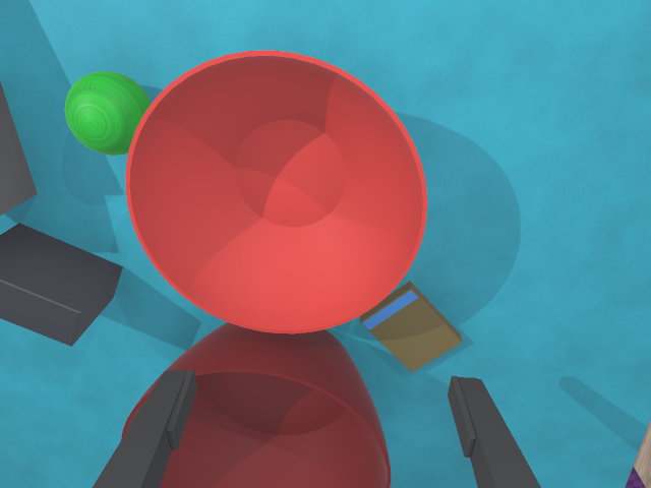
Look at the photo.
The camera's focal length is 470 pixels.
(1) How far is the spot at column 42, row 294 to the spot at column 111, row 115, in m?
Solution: 0.114
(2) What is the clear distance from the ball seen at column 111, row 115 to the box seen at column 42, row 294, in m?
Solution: 0.084
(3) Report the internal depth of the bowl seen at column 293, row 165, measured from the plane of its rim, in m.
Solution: 0.053
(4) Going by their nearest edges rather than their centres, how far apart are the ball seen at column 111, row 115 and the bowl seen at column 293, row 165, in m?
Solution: 0.018
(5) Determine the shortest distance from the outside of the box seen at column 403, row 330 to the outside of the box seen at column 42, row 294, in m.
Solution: 0.163
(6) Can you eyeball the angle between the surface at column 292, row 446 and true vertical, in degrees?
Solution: 21
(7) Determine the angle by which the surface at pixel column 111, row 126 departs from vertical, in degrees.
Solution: 65
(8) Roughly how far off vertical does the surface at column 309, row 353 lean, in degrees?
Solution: 13
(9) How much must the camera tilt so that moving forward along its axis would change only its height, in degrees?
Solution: 27
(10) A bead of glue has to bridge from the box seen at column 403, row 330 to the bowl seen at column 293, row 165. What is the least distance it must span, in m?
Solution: 0.049
